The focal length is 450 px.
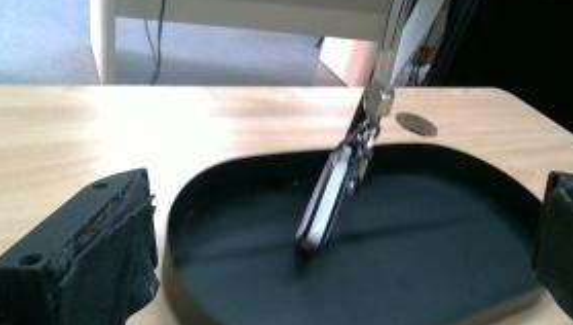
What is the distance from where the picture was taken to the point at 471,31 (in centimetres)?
155.1

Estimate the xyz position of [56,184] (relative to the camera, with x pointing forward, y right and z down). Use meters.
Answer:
(0.284, -0.144, 0.014)

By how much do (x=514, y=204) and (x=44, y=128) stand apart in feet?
1.22

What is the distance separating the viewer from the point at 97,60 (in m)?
1.77

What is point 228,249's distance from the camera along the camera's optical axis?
0.27m

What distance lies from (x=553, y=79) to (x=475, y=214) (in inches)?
48.86

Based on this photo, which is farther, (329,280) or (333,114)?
(333,114)

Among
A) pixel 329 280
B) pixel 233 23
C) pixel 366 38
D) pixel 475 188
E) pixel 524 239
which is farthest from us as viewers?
pixel 366 38

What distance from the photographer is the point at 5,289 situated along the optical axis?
0.06 m

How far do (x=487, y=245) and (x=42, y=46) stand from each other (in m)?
1.95

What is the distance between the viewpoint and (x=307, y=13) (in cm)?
169.0

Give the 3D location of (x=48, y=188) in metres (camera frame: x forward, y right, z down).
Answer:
(0.279, -0.147, 0.016)

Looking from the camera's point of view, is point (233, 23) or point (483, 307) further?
point (233, 23)

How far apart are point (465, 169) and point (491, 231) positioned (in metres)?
0.06

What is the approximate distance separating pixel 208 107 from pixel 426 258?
228 millimetres

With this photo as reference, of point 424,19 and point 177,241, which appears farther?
point 177,241

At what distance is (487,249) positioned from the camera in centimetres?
32.6

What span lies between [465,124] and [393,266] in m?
0.30

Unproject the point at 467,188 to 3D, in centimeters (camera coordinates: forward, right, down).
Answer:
(38.5, 15.9, 2.3)

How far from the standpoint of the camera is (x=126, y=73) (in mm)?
1806

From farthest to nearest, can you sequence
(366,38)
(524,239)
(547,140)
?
1. (366,38)
2. (547,140)
3. (524,239)

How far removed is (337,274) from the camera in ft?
0.90

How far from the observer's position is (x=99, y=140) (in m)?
0.33
